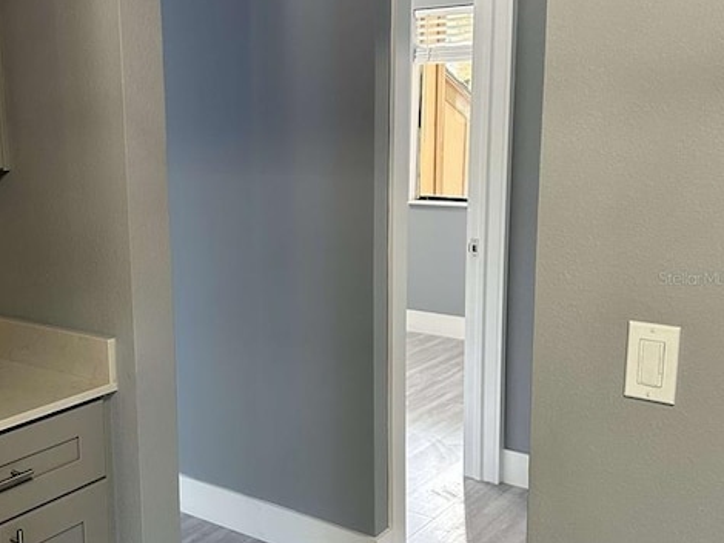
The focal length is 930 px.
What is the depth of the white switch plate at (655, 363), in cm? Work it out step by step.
Edge pixels: (654, 323), (648, 402)
True size ≈ 12.5 cm
Apparent size = √((654 - 648)² + (402 - 323)²) = 79 px
Depth = focal length · true size / apparent size = 930 · 12.5 / 79 = 147.2 cm
